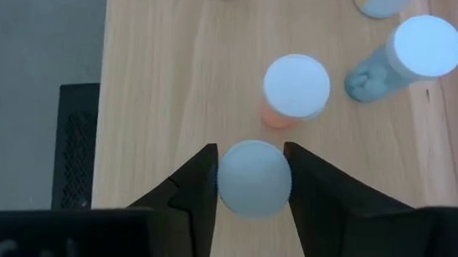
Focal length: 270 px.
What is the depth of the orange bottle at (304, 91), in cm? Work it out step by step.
Physical size ≈ 2.5 cm
Edges: (264, 91), (328, 91)
Size in the image = 328 - 264 = 64 px
Depth = focal length · physical size / size in the image = 270 · 2.5 / 64 = 10.5 cm
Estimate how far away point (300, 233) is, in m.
0.087
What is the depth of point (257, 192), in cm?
8.9
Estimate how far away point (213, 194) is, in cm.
8.5
